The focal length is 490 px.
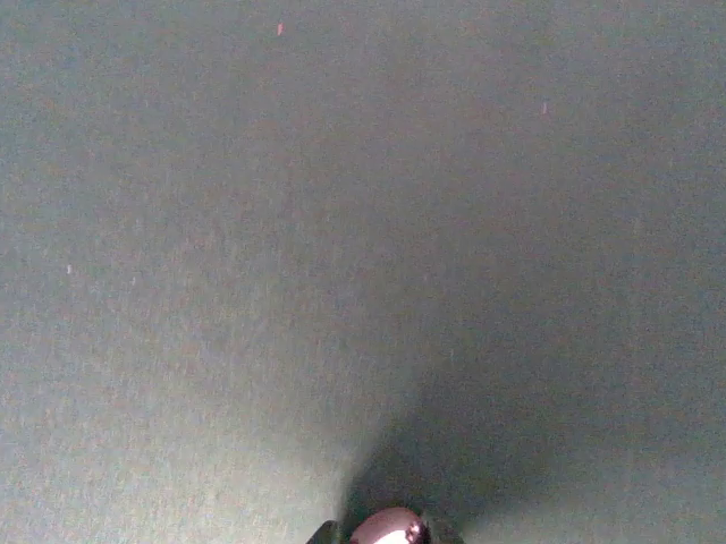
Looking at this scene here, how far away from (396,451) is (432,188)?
0.199 feet

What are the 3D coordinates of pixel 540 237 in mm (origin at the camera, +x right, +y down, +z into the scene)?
(40, -8, 110)

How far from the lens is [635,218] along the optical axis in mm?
108

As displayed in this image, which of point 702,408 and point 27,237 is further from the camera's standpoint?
point 27,237

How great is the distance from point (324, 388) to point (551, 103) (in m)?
0.084

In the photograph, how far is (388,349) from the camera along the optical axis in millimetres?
113

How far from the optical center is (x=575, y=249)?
4.30 inches

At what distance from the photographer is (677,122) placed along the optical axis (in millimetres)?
108

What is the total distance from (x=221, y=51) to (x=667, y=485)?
0.144m

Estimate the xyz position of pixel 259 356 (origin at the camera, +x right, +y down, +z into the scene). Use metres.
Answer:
(-0.024, 0.020, 0.116)

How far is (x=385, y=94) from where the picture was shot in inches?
4.59

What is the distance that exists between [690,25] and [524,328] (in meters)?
0.079

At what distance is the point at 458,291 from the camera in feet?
0.366

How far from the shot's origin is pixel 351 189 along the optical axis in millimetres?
116

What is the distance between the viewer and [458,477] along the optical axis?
0.109 meters

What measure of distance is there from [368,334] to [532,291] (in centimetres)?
3.8

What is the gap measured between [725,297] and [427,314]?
6.5cm

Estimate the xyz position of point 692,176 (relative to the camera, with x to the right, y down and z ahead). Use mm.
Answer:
(74, -21, 107)

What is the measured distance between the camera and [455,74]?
115 mm
